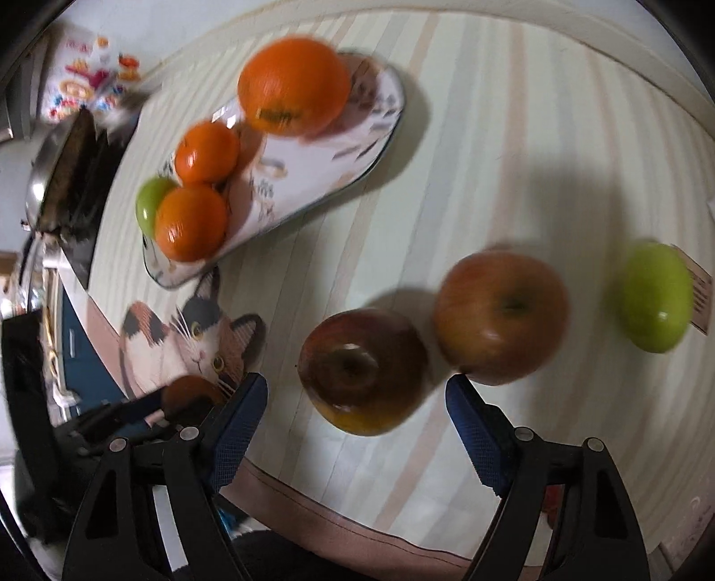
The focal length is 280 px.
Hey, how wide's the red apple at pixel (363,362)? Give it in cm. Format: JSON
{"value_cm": 4.9}
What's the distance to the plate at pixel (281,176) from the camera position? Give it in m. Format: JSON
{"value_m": 0.187}
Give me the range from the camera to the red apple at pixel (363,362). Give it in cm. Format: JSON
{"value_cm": 9.5}
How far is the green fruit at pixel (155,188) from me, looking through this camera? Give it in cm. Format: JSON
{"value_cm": 18.1}
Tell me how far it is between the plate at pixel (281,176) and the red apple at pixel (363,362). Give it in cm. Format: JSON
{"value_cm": 15.9}
